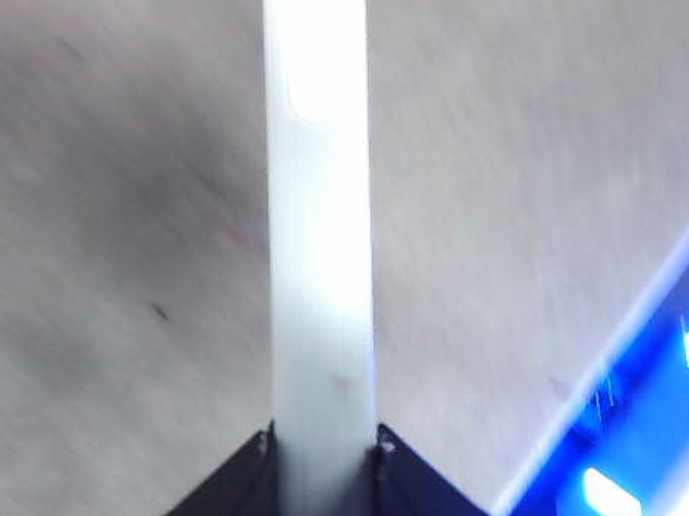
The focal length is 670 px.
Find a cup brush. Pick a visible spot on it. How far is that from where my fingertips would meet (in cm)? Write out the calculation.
Where the fingertips would meet: pixel (330, 473), depth ~ 12.3 cm
Cup brush: pixel (317, 252), depth ~ 11.6 cm
Ahead = object depth - fingertip depth = 11.6 - 12.3 = -0.7 cm
Right of the fingertips ~ -0.2 cm
Down from the fingertips ~ -4.0 cm
Total distance = sqrt(ahead**2 + right**2 + down**2) = sqrt((-0.7)**2 + (-0.2)**2 + (-4.0)**2) = 4.1 cm
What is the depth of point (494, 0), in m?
0.272
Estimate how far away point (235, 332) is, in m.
0.265
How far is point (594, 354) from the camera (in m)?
0.253
